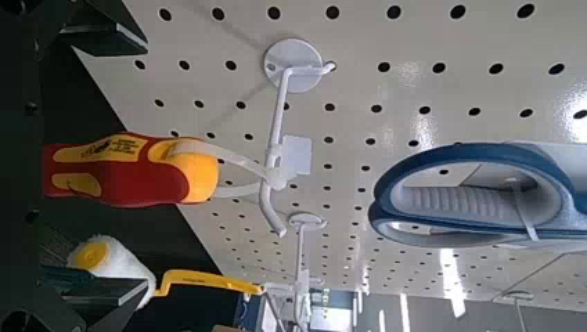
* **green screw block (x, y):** Not in this picture
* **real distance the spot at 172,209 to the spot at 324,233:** 18.3 cm
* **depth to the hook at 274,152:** 12.6 cm
